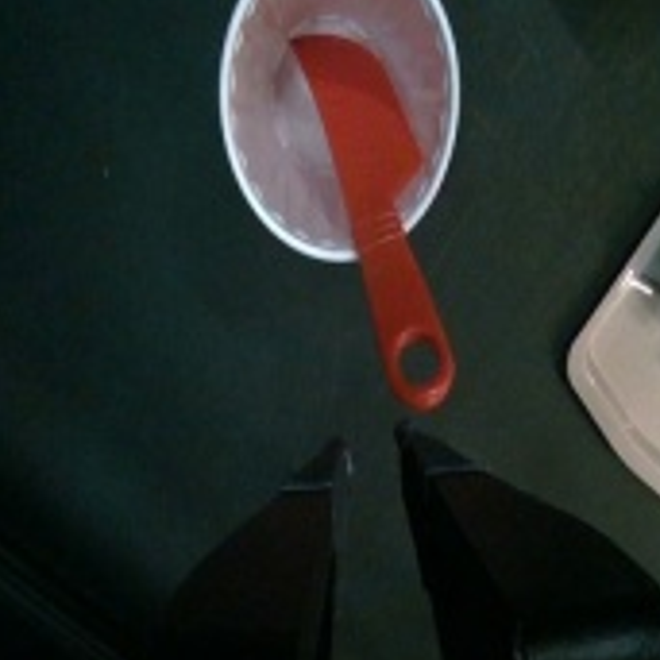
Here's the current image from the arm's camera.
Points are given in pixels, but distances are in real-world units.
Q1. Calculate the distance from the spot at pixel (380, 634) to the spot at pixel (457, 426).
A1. 0.131 metres

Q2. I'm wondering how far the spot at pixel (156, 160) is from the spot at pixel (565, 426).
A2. 0.284 metres

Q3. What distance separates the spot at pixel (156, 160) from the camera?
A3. 0.351 metres

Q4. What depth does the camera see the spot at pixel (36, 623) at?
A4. 0.394 metres

